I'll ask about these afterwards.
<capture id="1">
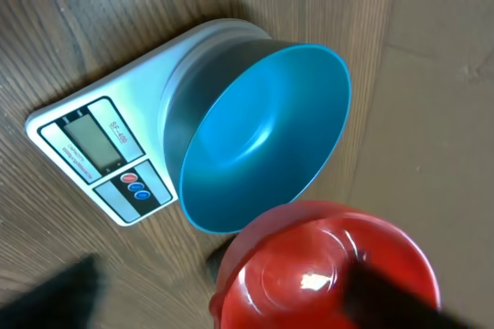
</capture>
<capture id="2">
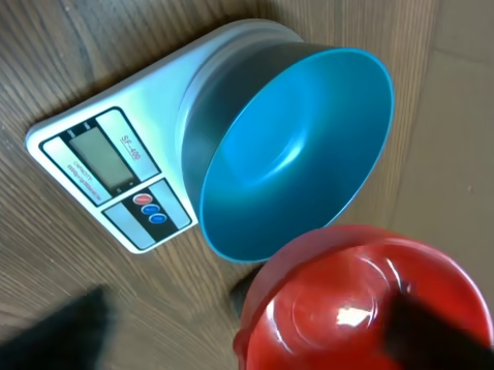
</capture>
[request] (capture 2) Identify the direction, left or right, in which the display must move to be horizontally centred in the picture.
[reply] Right
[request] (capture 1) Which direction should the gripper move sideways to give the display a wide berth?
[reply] Right
